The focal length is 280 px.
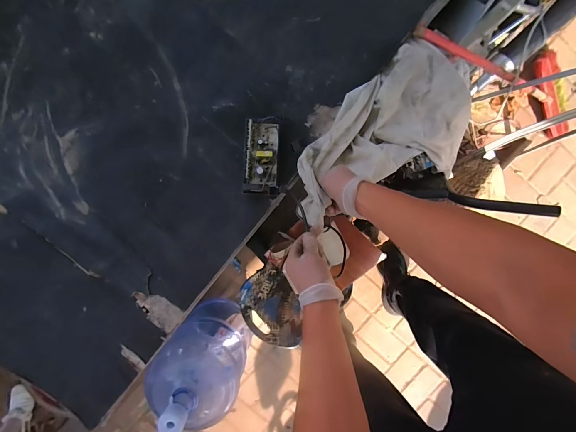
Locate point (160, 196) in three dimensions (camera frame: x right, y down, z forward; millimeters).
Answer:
(-280, -43, 622)

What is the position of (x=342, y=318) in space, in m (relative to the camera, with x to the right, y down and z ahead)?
(0.207, 0.390, 1.074)

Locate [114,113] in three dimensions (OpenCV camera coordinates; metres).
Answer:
(-0.371, -0.219, 0.605)

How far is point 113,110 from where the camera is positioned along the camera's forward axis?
1.984 feet

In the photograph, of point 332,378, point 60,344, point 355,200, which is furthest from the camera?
point 60,344

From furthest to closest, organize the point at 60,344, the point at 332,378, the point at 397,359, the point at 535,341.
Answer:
the point at 397,359
the point at 60,344
the point at 332,378
the point at 535,341

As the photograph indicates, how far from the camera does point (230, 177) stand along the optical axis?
0.617m

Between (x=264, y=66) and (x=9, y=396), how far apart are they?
4.895 ft

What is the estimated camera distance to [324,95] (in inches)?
24.39

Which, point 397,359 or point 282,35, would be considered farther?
point 397,359

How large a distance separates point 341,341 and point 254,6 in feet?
2.188

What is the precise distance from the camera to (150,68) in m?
0.614

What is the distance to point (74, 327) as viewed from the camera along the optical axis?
2.089 feet

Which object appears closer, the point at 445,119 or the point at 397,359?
the point at 445,119

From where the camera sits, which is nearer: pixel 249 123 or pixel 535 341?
pixel 535 341

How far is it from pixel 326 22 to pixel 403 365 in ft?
3.840

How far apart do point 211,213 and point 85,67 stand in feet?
1.329

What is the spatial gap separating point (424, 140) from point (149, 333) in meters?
0.721

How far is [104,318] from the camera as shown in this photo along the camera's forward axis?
62.9cm

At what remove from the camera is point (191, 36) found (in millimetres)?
610

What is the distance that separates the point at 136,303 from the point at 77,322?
15.7 cm

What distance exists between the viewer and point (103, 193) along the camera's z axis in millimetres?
614

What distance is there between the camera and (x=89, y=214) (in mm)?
609
